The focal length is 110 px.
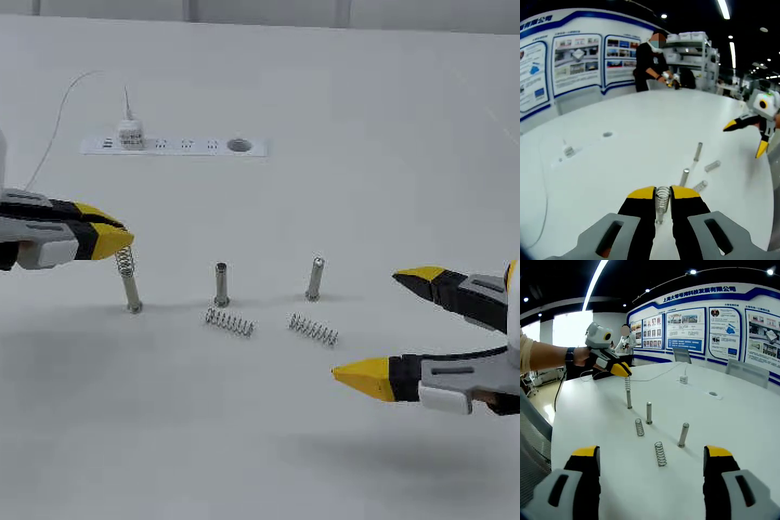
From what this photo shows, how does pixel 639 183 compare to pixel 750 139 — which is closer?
pixel 639 183

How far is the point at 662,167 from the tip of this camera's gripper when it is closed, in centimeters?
17.3

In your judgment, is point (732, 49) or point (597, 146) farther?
point (732, 49)

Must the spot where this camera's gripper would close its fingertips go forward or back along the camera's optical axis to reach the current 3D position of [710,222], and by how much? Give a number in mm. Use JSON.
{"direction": "back", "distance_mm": 70}

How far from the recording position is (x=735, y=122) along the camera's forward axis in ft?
0.84

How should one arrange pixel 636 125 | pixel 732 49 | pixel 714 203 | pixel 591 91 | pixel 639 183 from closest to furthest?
pixel 714 203 → pixel 639 183 → pixel 636 125 → pixel 591 91 → pixel 732 49

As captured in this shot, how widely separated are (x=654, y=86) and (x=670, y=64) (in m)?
1.36

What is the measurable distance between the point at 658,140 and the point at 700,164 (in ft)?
0.55

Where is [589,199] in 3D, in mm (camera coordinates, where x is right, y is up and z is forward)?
(-136, -147, 190)

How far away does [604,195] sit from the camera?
0.21 metres

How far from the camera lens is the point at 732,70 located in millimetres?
3987

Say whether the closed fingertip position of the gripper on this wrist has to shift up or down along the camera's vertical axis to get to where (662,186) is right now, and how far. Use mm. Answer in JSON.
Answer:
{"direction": "down", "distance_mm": 62}

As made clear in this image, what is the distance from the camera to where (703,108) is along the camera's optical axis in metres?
0.75

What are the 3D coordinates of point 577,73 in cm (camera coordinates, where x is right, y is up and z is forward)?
(-123.9, 94.1, 147.3)

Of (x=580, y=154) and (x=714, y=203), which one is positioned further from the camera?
(x=580, y=154)

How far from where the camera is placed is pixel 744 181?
204 millimetres

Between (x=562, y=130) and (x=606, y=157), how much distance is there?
36.8 cm

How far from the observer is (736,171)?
0.783ft

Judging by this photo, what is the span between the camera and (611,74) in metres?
2.00

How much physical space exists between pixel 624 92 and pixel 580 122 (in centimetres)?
203.4

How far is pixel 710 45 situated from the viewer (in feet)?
6.00

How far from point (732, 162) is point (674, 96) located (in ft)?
2.93

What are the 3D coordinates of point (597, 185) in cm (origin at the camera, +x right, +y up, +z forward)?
(-12.5, -12.7, 22.8)

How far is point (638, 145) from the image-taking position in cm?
37.2

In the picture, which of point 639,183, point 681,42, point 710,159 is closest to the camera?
point 639,183

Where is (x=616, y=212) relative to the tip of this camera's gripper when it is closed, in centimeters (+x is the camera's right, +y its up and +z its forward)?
(-8.1, -9.5, 5.7)

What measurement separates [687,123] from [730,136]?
0.21 metres
